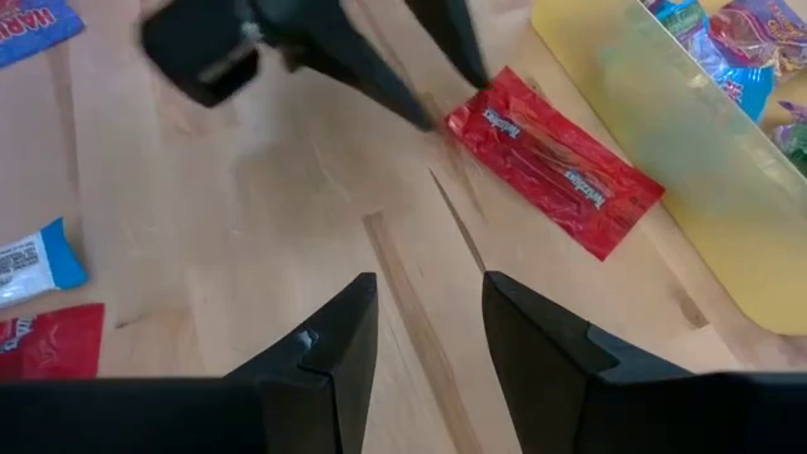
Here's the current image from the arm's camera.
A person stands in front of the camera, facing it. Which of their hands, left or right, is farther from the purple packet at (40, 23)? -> Left
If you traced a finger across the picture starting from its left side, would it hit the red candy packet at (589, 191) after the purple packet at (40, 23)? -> Yes
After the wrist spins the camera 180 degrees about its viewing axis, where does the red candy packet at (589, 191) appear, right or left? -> Left
